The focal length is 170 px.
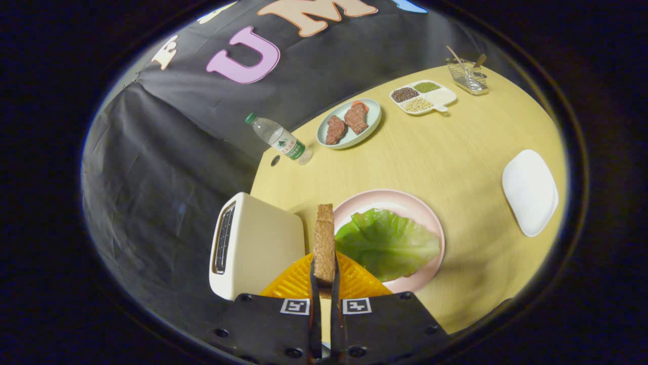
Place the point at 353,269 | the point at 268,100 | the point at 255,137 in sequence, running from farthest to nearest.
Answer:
the point at 255,137 → the point at 268,100 → the point at 353,269

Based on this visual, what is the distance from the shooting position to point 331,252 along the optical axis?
11.1cm

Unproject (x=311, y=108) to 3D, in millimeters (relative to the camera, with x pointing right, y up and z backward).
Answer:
(-73, 408, -650)

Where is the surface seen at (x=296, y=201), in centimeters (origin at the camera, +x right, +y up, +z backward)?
(-8.3, -3.5, -42.4)

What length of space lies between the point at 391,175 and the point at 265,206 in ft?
0.783

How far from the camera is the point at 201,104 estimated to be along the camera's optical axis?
20.25 inches

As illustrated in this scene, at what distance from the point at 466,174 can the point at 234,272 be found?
1.263 feet

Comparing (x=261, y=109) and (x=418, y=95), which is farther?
(x=261, y=109)

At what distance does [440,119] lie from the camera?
27.0 centimetres

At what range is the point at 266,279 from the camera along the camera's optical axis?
0.208 metres

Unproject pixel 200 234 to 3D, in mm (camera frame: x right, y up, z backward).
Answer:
(-544, -224, -529)

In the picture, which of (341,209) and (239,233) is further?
(341,209)

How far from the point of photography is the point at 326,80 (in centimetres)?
52.8

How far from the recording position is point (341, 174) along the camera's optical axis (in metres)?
0.374

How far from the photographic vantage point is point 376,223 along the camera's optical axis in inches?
9.27

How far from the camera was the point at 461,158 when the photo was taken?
215 millimetres

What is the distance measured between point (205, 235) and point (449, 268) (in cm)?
80.3

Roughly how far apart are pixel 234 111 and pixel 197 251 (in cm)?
73.5

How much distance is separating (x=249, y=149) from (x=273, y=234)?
0.710m

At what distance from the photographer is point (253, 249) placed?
0.715ft

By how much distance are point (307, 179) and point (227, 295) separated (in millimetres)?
362

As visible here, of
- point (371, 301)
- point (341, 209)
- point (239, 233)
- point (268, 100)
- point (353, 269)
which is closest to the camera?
point (371, 301)

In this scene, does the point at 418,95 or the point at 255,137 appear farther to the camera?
the point at 255,137
